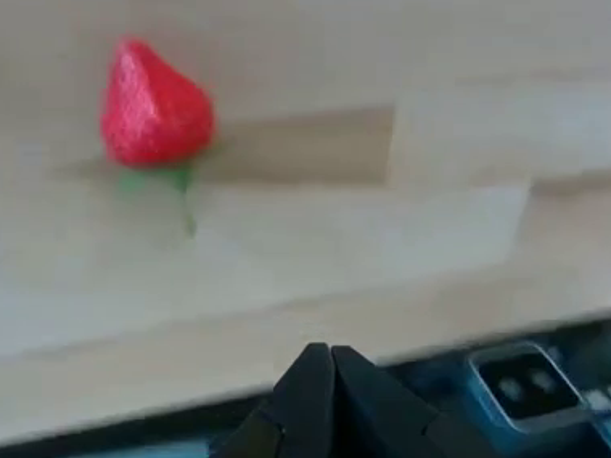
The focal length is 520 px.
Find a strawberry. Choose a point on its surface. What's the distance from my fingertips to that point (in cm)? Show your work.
Where the fingertips would meet: at (325, 369), depth ~ 11.0 cm
Strawberry: at (153, 105), depth ~ 14.3 cm
Forward = object depth - fingertip depth = 14.3 - 11.0 = 3.3 cm
Right of the fingertips ~ -4.4 cm
Down from the fingertips ~ -6.7 cm
Distance = sqrt(forward**2 + right**2 + down**2) = sqrt(3.3**2 + (-4.4)**2 + (-6.7)**2) = 8.7 cm
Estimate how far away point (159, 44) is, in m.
0.15
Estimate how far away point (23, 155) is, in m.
0.16
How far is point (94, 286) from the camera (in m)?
0.20
